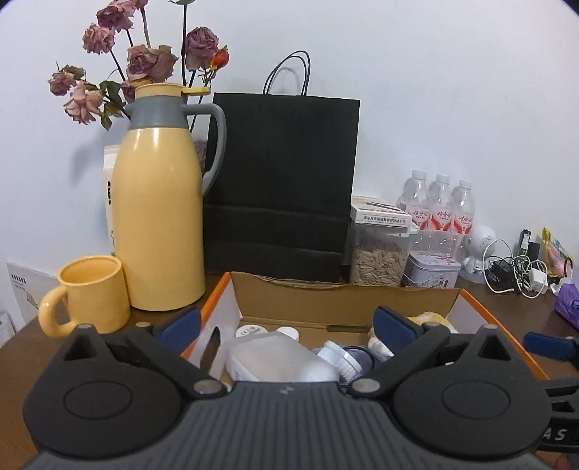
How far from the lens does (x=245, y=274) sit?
0.332 metres

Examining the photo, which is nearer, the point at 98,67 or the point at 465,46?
the point at 465,46

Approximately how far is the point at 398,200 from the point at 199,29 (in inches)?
20.02

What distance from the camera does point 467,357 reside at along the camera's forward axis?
0.214ft

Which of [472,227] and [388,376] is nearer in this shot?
[388,376]

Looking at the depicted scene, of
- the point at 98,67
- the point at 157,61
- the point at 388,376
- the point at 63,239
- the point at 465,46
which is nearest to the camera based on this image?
the point at 388,376

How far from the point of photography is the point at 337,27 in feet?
1.455

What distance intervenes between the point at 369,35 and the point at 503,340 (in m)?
0.622

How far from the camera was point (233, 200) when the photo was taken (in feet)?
1.511

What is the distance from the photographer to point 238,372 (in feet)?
0.637

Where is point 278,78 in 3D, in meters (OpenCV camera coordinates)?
(-0.020, -0.337, 0.488)

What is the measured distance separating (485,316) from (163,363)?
13.73 inches

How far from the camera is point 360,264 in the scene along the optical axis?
1.526ft

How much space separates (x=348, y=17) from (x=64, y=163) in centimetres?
81.9

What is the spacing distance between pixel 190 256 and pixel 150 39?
54.6 centimetres

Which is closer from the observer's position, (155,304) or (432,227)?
(155,304)

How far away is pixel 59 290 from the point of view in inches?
9.00

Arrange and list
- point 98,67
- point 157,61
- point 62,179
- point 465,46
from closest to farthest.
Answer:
point 157,61, point 465,46, point 98,67, point 62,179

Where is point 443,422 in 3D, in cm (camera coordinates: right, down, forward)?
(3.3, 3.9, 4.1)

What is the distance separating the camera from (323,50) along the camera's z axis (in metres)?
0.464

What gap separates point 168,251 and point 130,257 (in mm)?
54

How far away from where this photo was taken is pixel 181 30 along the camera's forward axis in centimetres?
44.6

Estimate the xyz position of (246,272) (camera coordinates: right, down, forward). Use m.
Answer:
(-0.075, 0.056, 0.487)
